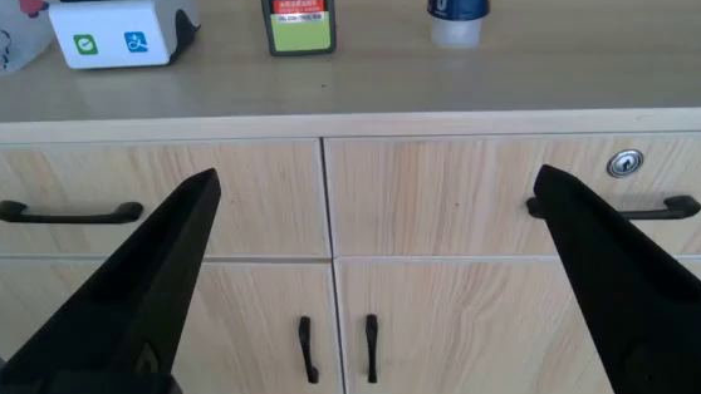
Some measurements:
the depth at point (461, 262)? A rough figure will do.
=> 16 in
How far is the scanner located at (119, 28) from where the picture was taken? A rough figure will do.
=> 14 in
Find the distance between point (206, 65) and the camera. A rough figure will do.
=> 14 in
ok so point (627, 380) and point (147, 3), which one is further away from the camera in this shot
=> point (147, 3)
